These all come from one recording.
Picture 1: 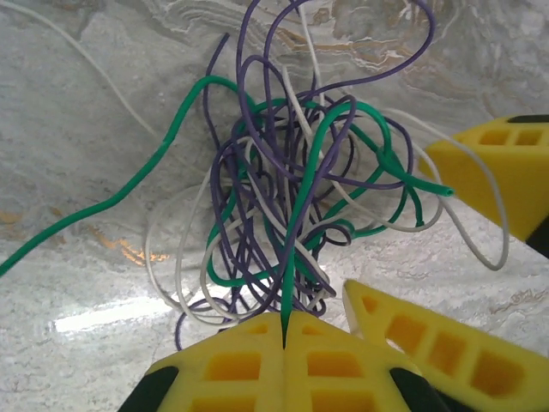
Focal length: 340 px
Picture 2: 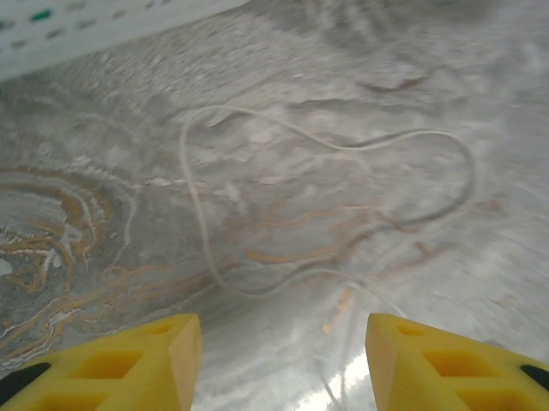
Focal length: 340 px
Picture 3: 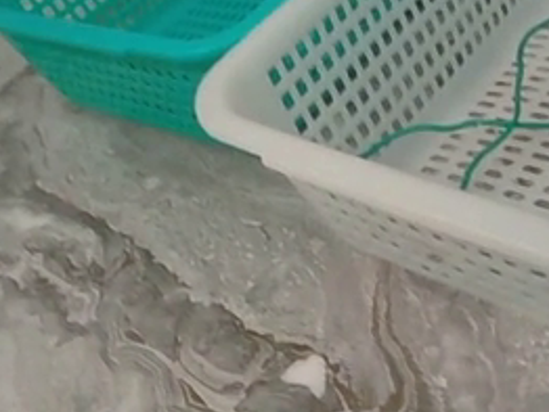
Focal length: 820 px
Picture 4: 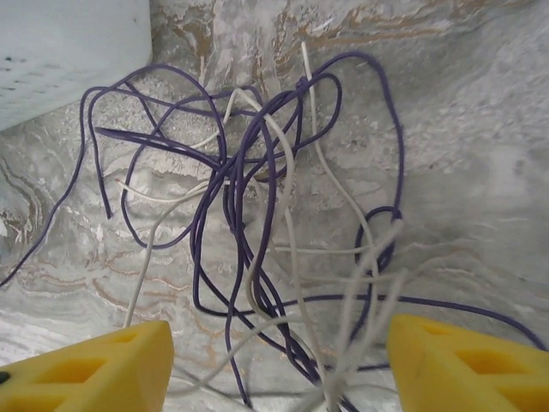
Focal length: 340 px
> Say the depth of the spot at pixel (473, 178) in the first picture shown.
Around 5.7 in.
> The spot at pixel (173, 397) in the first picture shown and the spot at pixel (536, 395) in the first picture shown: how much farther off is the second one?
Around 0.9 in.
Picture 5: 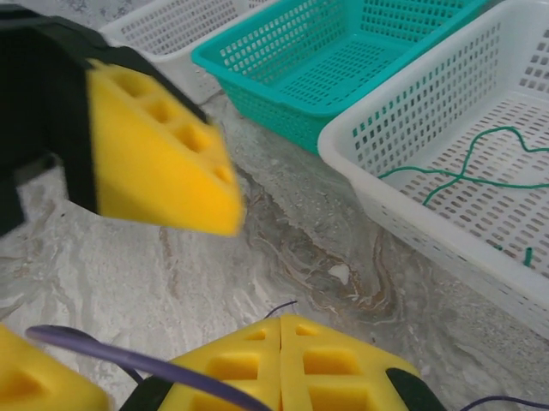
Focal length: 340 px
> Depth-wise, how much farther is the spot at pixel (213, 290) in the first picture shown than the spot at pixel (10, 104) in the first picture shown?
Around 1.7 in.
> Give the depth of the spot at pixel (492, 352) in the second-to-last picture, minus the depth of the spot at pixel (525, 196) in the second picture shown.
-4.4 in.
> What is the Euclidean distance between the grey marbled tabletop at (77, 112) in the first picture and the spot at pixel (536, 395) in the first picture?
Around 6.3 in.
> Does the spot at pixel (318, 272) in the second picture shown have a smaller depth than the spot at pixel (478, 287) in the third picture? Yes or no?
Yes.
